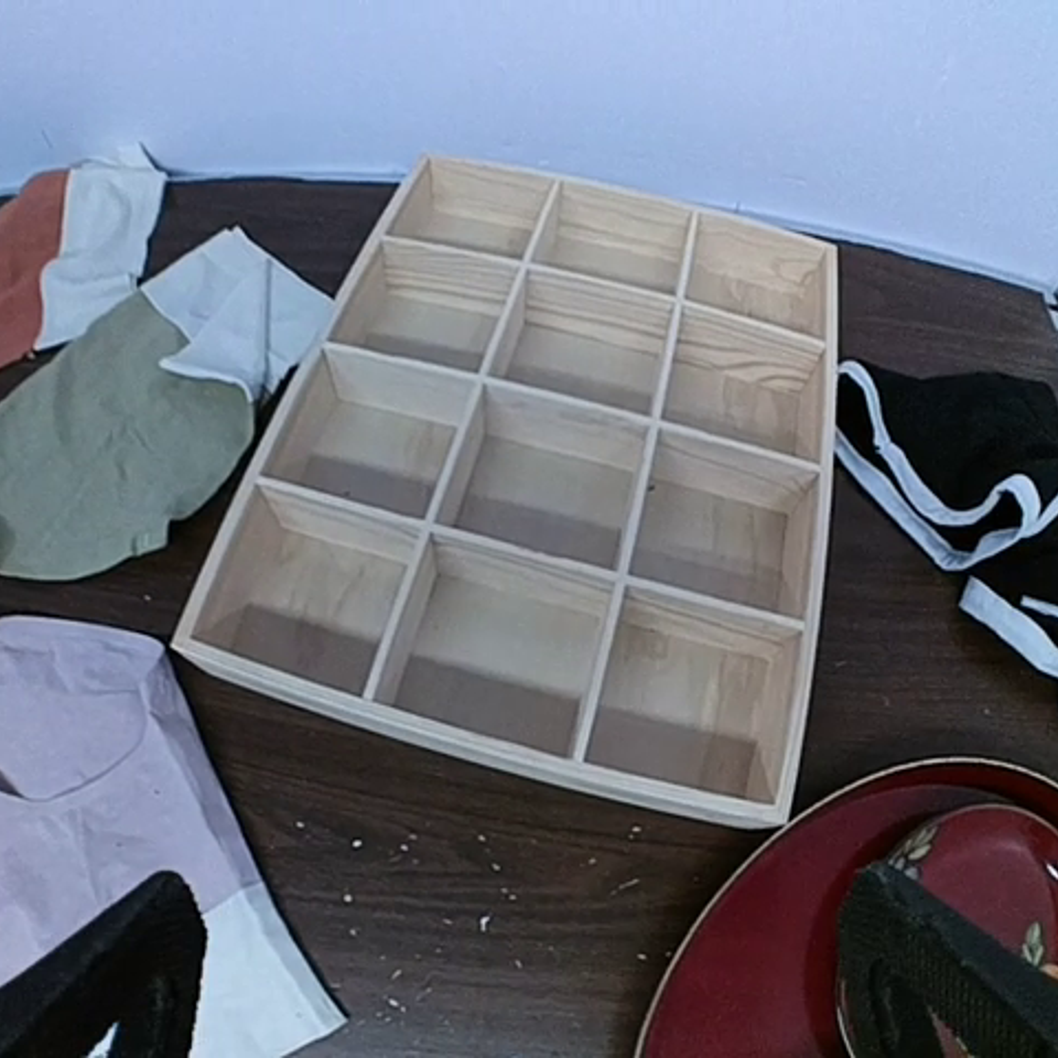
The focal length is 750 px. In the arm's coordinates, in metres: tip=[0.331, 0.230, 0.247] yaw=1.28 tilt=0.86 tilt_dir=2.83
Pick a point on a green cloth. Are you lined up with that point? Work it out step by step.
Green cloth: at (106, 450)
Going straight down, the gripper lands at: (512, 884)
Error right in the image ≈ -0.233 m
Error up in the image ≈ 0.224 m
Image right, in the arm's axes = (cos(yaw), sin(yaw)) = (cos(1.28), sin(1.28)) = (0.287, 0.958)
Image up, in the arm's axes = (-sin(yaw), cos(yaw)) = (-0.958, 0.287)
Move = error right × image right + error up × image up = -0.233 × (0.287, 0.958) + 0.224 × (-0.958, 0.287) = (-0.281, -0.159) m
Target = tip + move = (0.331, 0.230) + (-0.281, -0.159) = (0.050, 0.071) m
Length of the move = √((-0.281)² + (-0.159)²) = 0.323 m
Lined up (within 0.02 m)? 0.323 ≥ 0.02, so no
